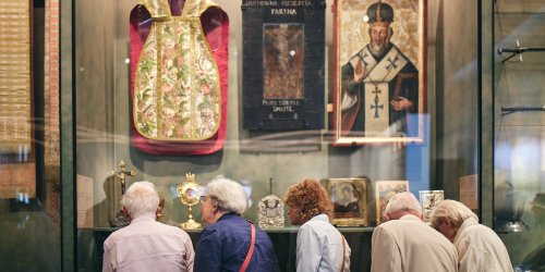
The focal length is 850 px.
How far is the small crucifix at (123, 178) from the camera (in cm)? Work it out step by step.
Opposite edges: (136, 171), (121, 194)
Real size ≈ 22.1 cm
Size in the image = √((136 − 121)² + (194 − 171)²) = 27 px
Distance = focal length × real size ÷ size in the image = 850 × 22.1 ÷ 27 = 695.7 cm
